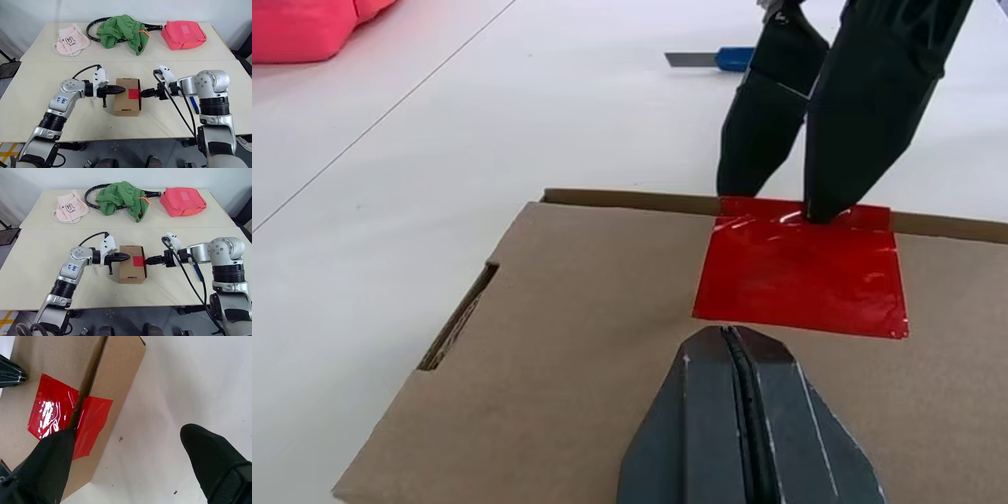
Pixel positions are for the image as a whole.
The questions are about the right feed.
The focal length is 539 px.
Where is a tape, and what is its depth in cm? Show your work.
Pixel: (804, 272)
Opposite edges: (706, 257), (899, 273)
Size in pixels = sqrt((899 - 706)^2 + (273 - 257)^2) = 194 px
Physical size ≈ 4.6 cm
Distance = focal length * physical size / size in pixels = 539 * 4.6 / 194 = 12.8 cm
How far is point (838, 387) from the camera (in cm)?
10.3
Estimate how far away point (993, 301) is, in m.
0.118
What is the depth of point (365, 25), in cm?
46.5
